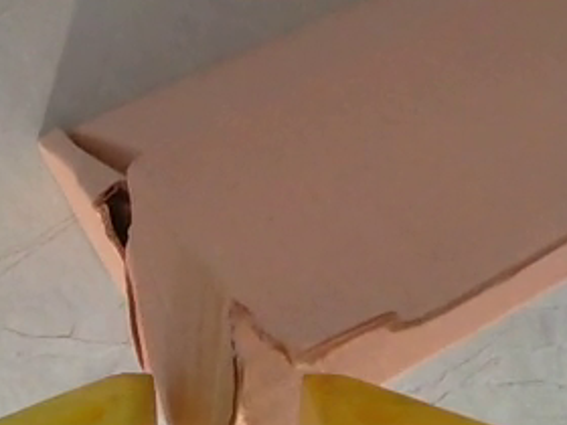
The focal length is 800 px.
measured depth of the spot at (x=19, y=124) (mm): 186
the spot at (x=7, y=292) distance to camera (mm): 192
Euclidean distance the spot at (x=11, y=1) to the spot at (x=33, y=375) (mm): 92
the spot at (x=19, y=124) / the spot at (x=7, y=292) distance (mm): 41
viewer distance to the spot at (x=41, y=363) (mm): 198
the spot at (x=33, y=375) depth (from camera) (mm): 198
viewer distance to the spot at (x=248, y=25) (mm): 202
sensor-to-spot at (x=203, y=59) distance (mm): 200
